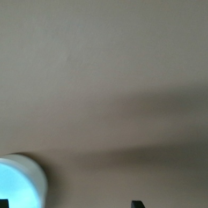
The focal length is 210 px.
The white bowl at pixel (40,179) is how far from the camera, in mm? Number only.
309
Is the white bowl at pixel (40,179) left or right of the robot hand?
left
